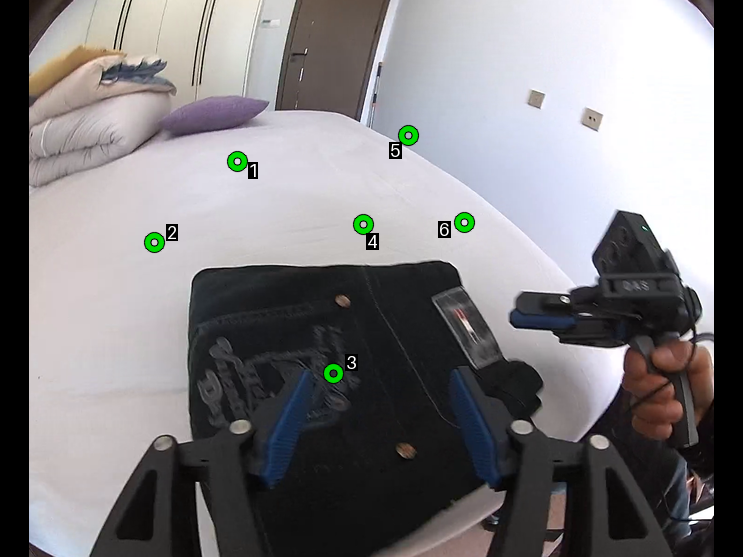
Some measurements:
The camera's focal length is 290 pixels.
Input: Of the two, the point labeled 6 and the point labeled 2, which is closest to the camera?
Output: the point labeled 2
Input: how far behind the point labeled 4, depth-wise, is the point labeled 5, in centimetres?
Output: around 175.7 cm
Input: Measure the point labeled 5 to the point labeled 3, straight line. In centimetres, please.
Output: around 234.9 cm
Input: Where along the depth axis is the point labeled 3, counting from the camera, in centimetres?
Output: around 18.3 cm
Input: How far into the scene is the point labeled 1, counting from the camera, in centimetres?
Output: around 54.8 cm
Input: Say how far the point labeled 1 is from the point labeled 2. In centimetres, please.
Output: around 33.3 cm
